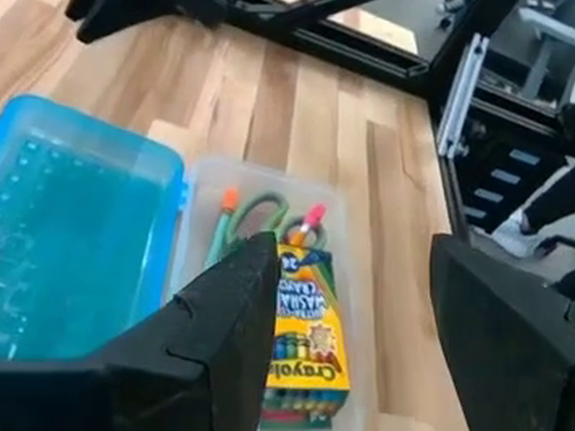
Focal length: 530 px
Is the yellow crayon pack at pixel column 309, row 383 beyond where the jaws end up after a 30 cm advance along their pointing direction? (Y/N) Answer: N
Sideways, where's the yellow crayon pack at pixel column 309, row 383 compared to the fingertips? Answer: 0.6 in to the left
